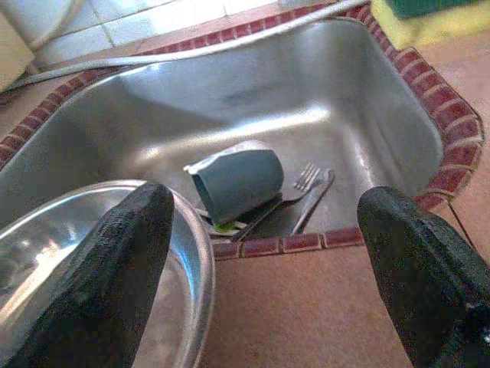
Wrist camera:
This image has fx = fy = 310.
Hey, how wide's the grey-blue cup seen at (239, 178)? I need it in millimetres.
95 mm.
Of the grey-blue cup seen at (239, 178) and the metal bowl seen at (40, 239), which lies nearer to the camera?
The metal bowl.
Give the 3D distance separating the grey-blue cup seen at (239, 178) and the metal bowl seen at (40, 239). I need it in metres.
0.190 m.
